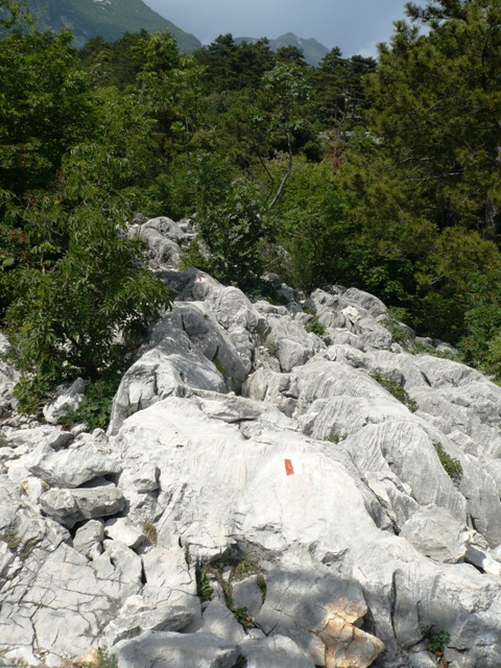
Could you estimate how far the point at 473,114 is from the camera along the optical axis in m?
21.3

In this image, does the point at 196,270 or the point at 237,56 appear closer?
the point at 196,270

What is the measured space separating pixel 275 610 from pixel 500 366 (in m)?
13.6

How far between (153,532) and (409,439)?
5046mm

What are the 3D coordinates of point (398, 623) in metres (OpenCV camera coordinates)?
(1.91, 3.75, 6.39)

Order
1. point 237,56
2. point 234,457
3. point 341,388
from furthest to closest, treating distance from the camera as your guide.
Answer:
point 237,56, point 341,388, point 234,457

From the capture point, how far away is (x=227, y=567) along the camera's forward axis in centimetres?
701

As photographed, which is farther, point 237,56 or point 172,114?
point 237,56

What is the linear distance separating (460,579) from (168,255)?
16.0 meters

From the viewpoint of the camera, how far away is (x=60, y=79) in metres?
14.8

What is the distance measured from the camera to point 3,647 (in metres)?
5.56

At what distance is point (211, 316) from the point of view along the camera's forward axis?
1361 cm

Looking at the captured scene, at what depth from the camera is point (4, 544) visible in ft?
21.0

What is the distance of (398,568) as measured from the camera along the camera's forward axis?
6535 millimetres

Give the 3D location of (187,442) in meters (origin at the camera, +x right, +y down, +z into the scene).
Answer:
(-1.04, 1.79, 8.17)

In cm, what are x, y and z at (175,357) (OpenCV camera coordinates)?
(-164, 52, 1084)

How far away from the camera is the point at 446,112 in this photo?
2200cm

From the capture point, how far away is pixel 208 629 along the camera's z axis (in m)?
6.01

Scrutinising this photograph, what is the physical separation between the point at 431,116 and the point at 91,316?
19.2 m

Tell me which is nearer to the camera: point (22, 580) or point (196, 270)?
point (22, 580)

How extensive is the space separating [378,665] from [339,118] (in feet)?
187

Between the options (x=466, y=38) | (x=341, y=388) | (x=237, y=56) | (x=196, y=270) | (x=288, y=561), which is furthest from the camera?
(x=237, y=56)

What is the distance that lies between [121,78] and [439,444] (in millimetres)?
48787
